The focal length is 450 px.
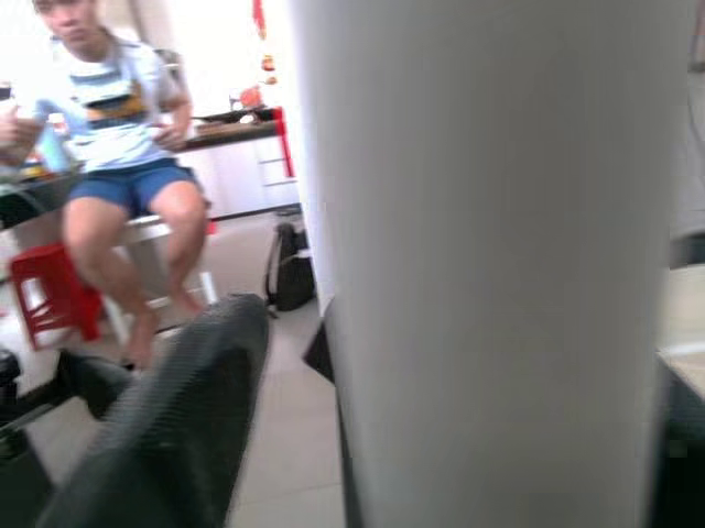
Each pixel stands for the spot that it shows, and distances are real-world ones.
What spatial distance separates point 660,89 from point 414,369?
31mm

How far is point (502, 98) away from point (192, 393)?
0.180 feet

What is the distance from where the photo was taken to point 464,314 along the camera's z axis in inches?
1.60

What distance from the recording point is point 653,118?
1.33 inches

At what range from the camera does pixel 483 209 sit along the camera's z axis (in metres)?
0.036

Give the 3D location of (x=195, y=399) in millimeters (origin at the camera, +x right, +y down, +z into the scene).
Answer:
(-22, 20, 63)

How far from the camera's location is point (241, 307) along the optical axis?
8.7 cm

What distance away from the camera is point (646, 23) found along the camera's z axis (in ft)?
0.103

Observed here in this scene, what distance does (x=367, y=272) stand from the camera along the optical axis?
41 mm

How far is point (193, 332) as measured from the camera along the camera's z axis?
0.252 feet

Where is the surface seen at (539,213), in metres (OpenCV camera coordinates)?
(0.015, -0.003, 0.036)

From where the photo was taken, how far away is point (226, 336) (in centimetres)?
7.7

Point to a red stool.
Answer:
[43, 286]

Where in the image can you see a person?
[122,122]

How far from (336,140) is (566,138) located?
0.059ft
